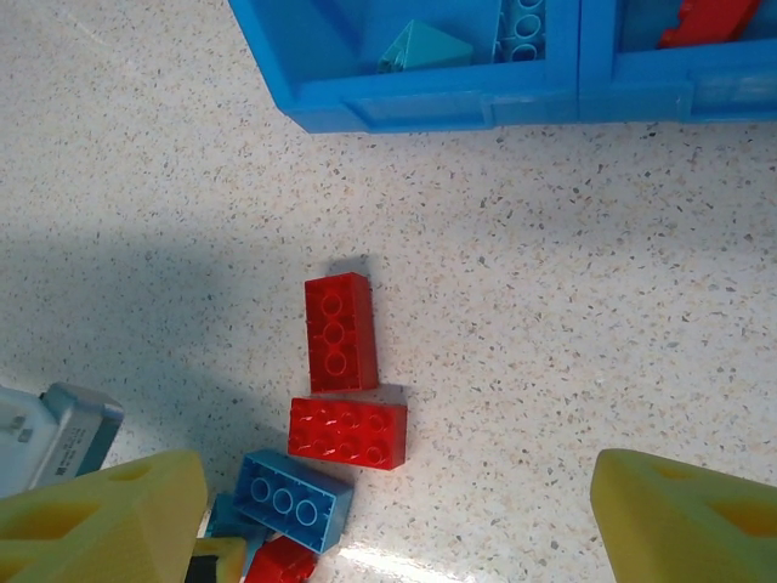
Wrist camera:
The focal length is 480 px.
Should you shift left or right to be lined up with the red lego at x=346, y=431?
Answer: left
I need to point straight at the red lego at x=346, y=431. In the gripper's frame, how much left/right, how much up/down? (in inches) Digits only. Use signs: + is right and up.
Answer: [-1.0, -4.1]
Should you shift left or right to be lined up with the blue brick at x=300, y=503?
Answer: left
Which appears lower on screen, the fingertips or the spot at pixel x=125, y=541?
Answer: the spot at pixel x=125, y=541
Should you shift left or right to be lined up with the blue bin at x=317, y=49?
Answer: left
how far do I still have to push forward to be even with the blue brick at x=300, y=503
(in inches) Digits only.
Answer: 4.4
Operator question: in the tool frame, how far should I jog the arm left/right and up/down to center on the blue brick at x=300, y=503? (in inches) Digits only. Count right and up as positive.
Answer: [-2.0, -5.5]
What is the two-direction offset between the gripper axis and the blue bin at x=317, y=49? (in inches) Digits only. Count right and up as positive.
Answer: [-1.7, 3.1]
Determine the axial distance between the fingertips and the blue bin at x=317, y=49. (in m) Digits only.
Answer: 0.225
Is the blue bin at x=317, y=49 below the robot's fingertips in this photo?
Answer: no
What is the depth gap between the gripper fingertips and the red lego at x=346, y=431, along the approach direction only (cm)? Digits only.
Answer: 12.7
